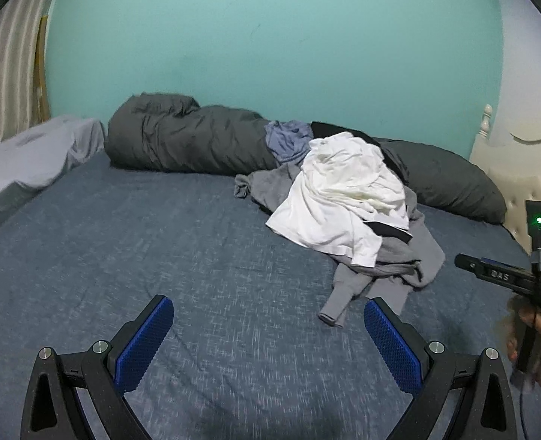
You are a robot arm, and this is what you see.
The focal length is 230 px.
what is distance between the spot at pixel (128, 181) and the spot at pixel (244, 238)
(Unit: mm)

Roughly 456 mm in a straight line.

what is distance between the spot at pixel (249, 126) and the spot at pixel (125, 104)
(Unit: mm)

Roughly 484 mm in a straight line.

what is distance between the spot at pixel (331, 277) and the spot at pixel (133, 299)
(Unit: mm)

Roughly 373 mm in a straight line.

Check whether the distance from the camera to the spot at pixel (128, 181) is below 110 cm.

Yes.

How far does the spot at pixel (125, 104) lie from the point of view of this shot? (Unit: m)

Estimated at 0.652 m.

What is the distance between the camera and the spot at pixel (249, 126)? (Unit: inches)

Its depth is about 28.1 in.

